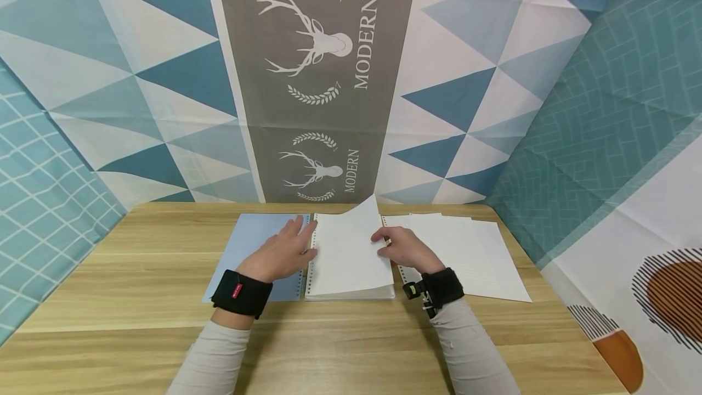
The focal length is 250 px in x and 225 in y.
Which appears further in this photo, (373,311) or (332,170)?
(332,170)

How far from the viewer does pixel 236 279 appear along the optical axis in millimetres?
356

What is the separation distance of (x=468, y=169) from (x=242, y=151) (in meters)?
0.563

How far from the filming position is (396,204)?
739 millimetres

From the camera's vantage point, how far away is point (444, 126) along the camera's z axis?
0.565 metres

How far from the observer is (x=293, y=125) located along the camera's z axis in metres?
0.550

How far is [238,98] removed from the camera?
0.503 m

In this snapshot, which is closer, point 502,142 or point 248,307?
point 248,307

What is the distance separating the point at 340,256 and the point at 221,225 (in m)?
0.323

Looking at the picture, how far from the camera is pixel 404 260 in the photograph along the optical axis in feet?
1.424

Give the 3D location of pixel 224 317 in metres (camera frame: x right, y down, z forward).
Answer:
(-0.175, 0.177, 0.337)

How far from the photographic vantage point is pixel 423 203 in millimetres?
756

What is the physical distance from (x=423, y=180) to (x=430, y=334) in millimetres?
400

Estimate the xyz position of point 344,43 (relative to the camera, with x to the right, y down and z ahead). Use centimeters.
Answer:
(-2.1, -29.8, 44.4)

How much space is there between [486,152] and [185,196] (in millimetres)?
793

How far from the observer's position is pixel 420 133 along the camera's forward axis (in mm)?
577

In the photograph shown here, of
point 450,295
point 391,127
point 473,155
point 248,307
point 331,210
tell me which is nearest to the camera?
point 248,307

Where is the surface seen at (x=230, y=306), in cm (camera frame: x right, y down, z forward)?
(-16.9, 16.2, 33.9)

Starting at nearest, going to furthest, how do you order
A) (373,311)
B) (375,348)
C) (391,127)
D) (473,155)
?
1. (375,348)
2. (373,311)
3. (391,127)
4. (473,155)

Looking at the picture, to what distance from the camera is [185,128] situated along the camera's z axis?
0.541m

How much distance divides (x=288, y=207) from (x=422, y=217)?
1.231ft

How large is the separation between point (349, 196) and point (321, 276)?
0.277 metres

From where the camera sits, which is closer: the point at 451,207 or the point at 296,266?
the point at 296,266
